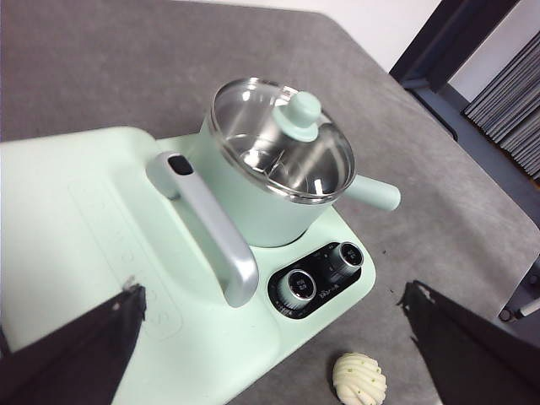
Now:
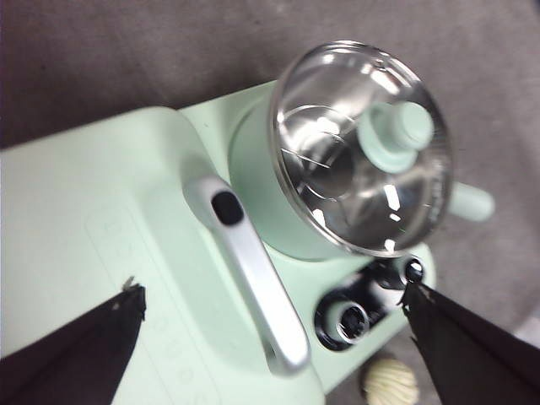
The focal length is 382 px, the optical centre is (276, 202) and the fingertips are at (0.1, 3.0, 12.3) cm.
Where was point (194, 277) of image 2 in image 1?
[157, 229]
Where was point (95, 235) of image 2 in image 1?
[76, 195]
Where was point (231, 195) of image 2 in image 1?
[184, 158]
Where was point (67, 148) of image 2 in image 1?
[58, 145]
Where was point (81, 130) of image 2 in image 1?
[68, 135]
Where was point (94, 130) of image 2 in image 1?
[78, 136]
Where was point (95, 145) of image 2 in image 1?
[80, 145]
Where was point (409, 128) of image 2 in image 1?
[304, 104]
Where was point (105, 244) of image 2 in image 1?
[83, 201]
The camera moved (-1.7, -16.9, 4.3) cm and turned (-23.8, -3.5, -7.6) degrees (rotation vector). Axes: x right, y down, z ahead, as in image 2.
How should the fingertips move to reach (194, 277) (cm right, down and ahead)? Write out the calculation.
In image 1: (157, 229)
Lens distortion: small
Corrected for the turn = (157, 229) rotated by (23.8, 3.5, 7.6) degrees = (184, 50)
Shift in y = 50 - 277 = -227 px
Pixels from centre = 50 - 202 = -152 px
Depth = (focal length * move down - pixels from centre * move ahead) / shift = (382 * (-16.9) - (-152) * 4.3) / (-227) = (-6455.8 - (-653.6)) / (-227) = -5802.2 / (-227) = 25.6 cm
Right of the camera = (x - centre x) * depth / focal length = (194 - 276) * 25.6 / 382 = -5.5 cm
Down from the camera = (y - centre y) * depth / focal length = (277 - 202) * 25.6 / 382 = 5.0 cm
From the fingertips = (right, down, depth) - fingertips = (-5.5, 5.0, 25.6) - (0.1, 3.0, 12.3) = (-5.6, 2.0, 13.3) cm
Between the fingers? no
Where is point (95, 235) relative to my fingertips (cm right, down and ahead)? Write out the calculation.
In image 1: (76, 195)
Lens distortion: small
Corrected for the turn = (76, 195) rotated by (23.8, 3.5, 7.6) degrees = (98, 0)
Shift in y = 0 - 235 = -235 px
Pixels from centre = 0 - 202 = -202 px
Depth = (focal length * move down - pixels from centre * move ahead) / shift = (382 * (-16.9) - (-202) * 4.3) / (-235) = (-6455.8 - (-868.6)) / (-235) = -5587.2 / (-235) = 23.8 cm
Right of the camera = (x - centre x) * depth / focal length = (95 - 276) * 23.8 / 382 = -11.3 cm
Down from the camera = (y - centre y) * depth / focal length = (235 - 202) * 23.8 / 382 = 2.1 cm
From the fingertips = (right, down, depth) - fingertips = (-11.3, 2.1, 23.8) - (0.1, 3.0, 12.3) = (-11.4, -0.9, 11.5) cm
Between the fingers? no
